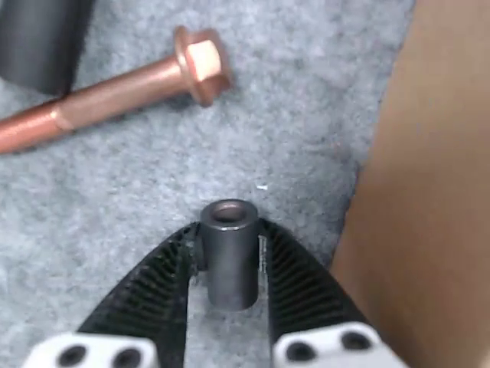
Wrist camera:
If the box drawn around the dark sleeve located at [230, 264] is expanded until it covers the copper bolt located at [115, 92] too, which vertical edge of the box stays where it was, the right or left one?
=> right
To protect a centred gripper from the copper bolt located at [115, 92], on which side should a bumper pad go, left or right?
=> left
